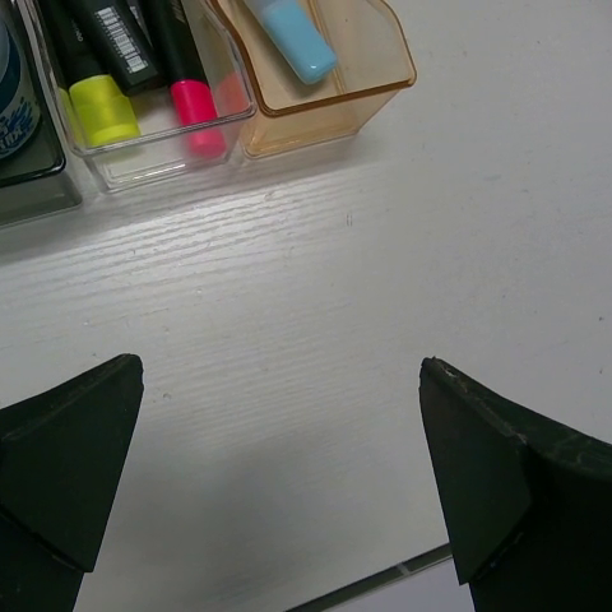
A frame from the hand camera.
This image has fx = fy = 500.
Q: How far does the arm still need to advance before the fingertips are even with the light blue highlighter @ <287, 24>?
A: Approximately 21.0 centimeters
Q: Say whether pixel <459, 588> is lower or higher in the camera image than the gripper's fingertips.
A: Lower
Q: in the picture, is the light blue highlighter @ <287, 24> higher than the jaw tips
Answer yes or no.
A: Yes
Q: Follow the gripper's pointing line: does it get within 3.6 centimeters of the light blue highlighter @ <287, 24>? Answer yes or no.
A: Yes
